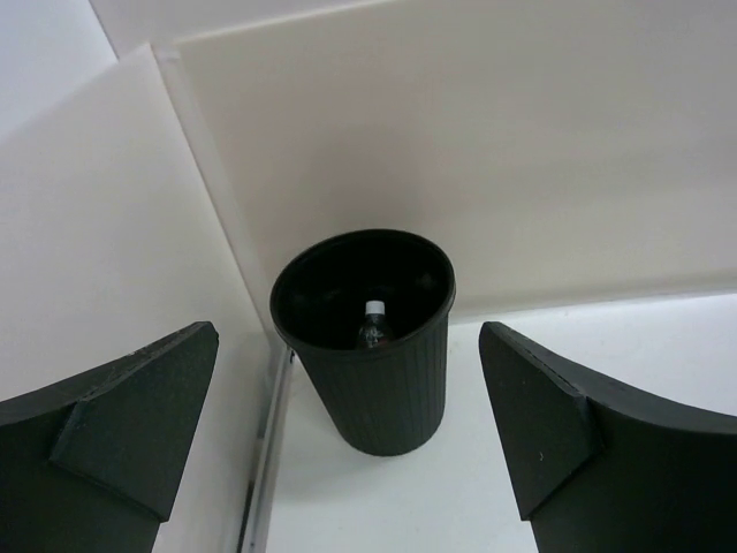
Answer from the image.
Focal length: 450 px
farther one between the bin seen at (380, 392) and the surface at (548, 279) = The surface at (548, 279)
depth separation the surface at (53, 250) to the surface at (618, 70) = 8.4 inches
distance from camera to the surface at (281, 398) = 32.7 inches
the bin seen at (380, 392) distance from the surface at (53, 250) = 14.4 inches
range to the surface at (174, 301) = 22.6 inches
